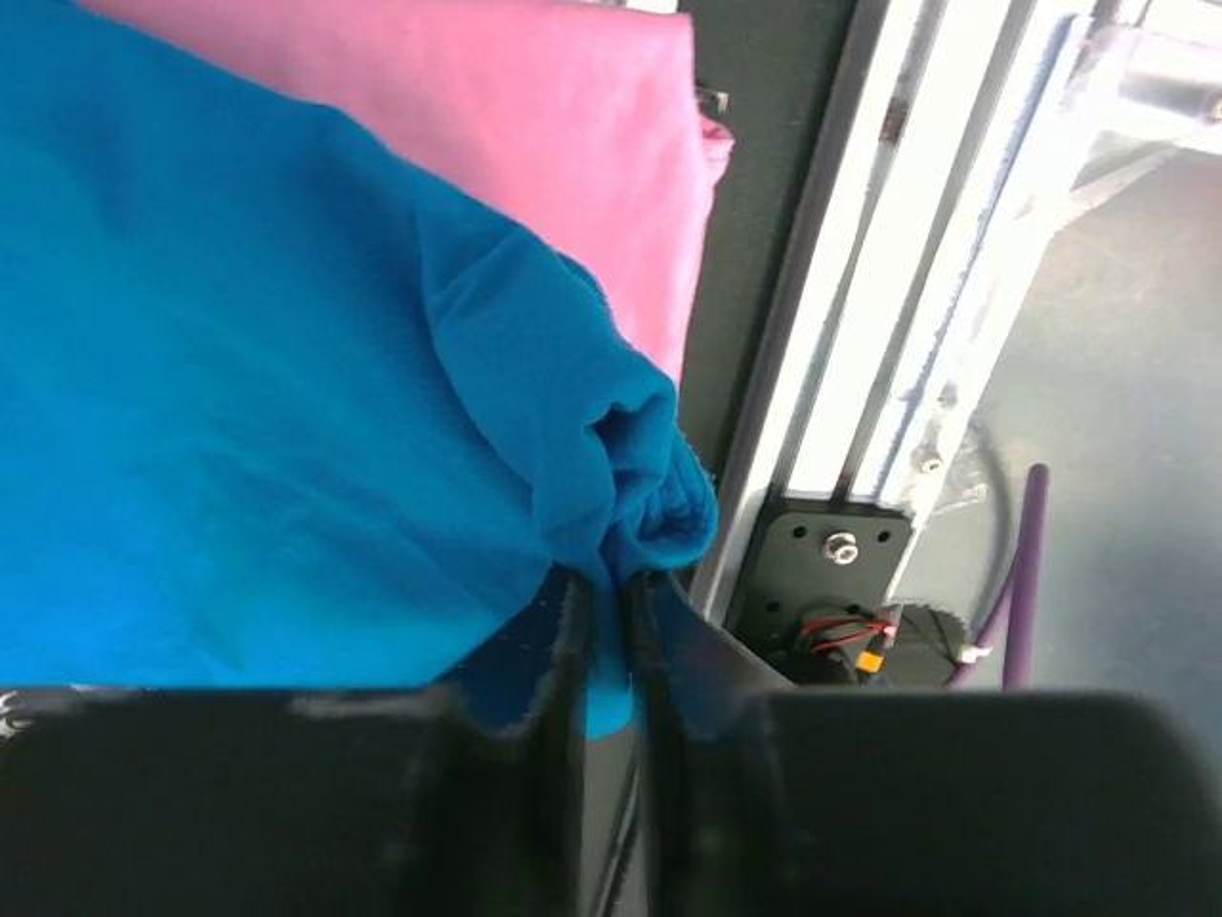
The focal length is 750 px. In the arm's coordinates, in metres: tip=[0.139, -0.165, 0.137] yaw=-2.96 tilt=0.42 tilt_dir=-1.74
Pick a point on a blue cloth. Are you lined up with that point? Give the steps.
Blue cloth: at (319, 409)
Spot straight below the gripper: (609, 564)
Error right in the picture ~ -0.064 m
Error up in the picture ~ 0.015 m
Picture right, in the arm's axes = (cos(yaw), sin(yaw)) = (cos(-2.96), sin(-2.96)) = (-0.984, -0.181)
Picture up, in the arm's axes = (-sin(yaw), cos(yaw)) = (0.181, -0.984)
Move = error right * picture right + error up * picture up = -0.064 * (-0.984, -0.181) + 0.015 * (0.181, -0.984) = (0.066, -0.003) m
New position = tip + move = (0.139, -0.165) + (0.066, -0.003) = (0.205, -0.168) m
Distance to move = sqrt(0.066**2 + (-0.003)**2) = 0.066 m
Lined up (within 0.02 m)? 0.066 >= 0.02, so no
